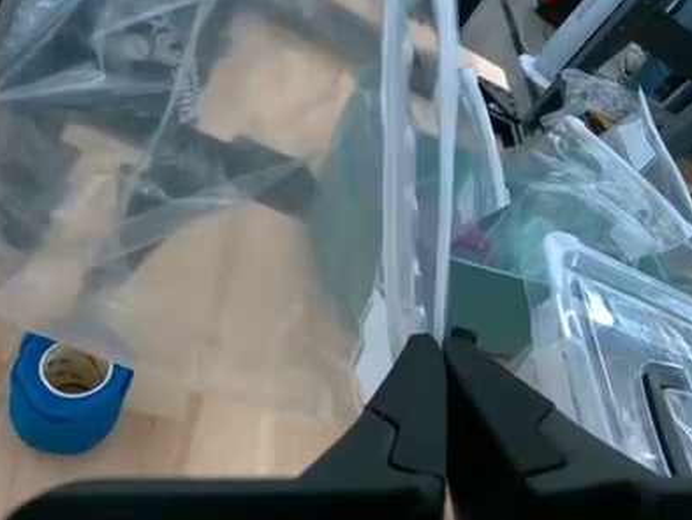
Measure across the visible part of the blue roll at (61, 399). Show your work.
Real size ≈ 4.9 cm
Endpoints: (11, 382), (117, 420)
Size in pixels = √((117 − 11)² + (420 − 382)²) = 113 px
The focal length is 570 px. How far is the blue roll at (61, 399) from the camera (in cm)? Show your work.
Depth = focal length × real size / size in pixels = 570 × 4.9 / 113 = 24.7 cm
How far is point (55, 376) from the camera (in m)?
0.264
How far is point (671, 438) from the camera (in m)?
0.269
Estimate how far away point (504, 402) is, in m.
0.076
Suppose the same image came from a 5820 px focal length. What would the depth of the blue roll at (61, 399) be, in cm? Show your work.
Depth = focal length × real size / size in pixels = 5820 × 4.9 / 113 = 252.4 cm
